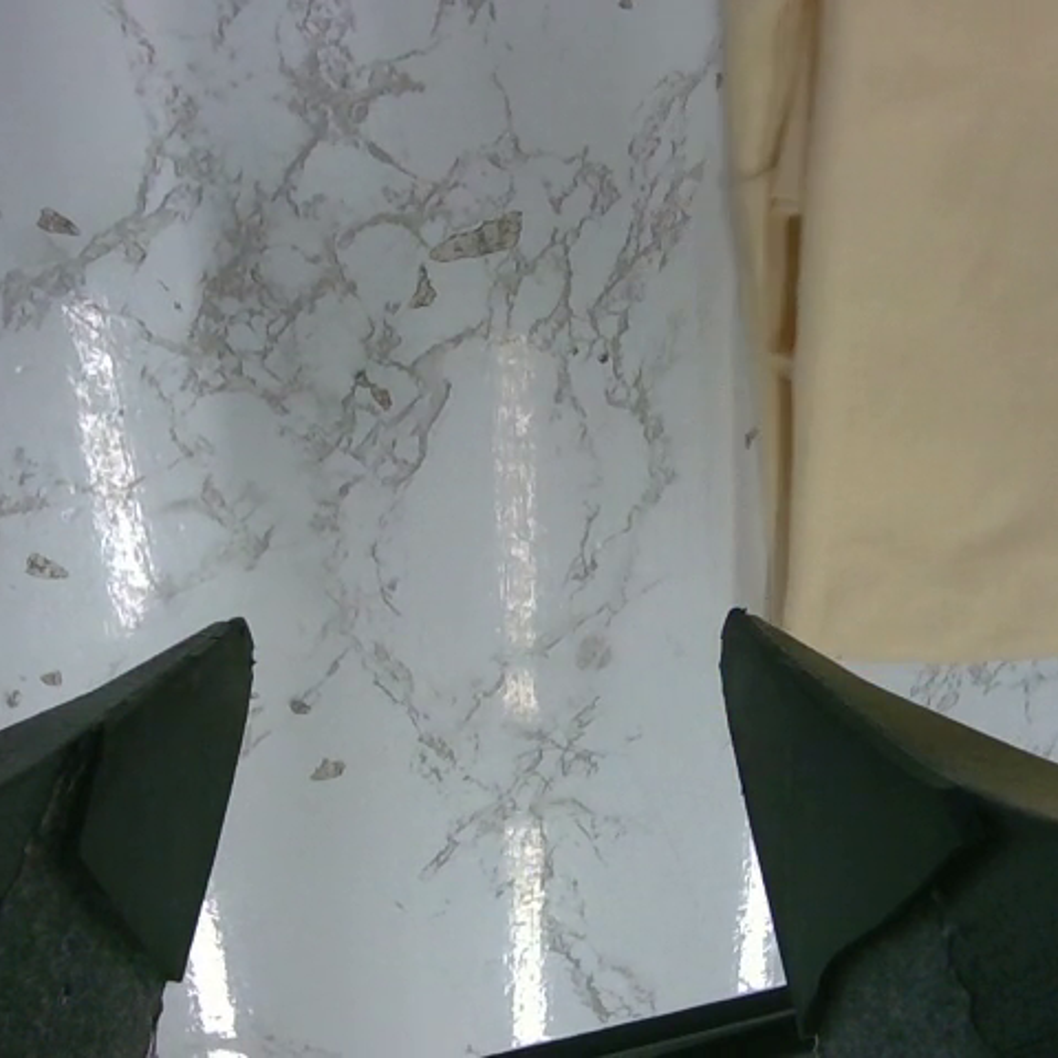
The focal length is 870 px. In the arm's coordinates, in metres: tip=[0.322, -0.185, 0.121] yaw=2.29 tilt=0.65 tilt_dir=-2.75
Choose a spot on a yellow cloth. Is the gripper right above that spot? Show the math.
Yellow cloth: at (988, 468)
Spot straight below the gripper: (397, 498)
Offset right in the picture ~ 0.162 m
Offset up in the picture ~ 0.010 m
Picture right, in the arm's axes = (cos(yaw), sin(yaw)) = (cos(2.29), sin(2.29)) = (-0.659, 0.752)
Picture up, in the arm's axes = (-sin(yaw), cos(yaw)) = (-0.752, -0.659)
Move = offset right * picture right + offset up * picture up = 0.162 * (-0.659, 0.752) + 0.010 * (-0.752, -0.659) = (-0.114, 0.115) m
Target = tip + move = (0.322, -0.185) + (-0.114, 0.115) = (0.208, -0.070) m
Length of the move = sqrt((-0.114)**2 + 0.115**2) = 0.162 m
Lined up (within 0.02 m)? 0.162 >= 0.02, so no
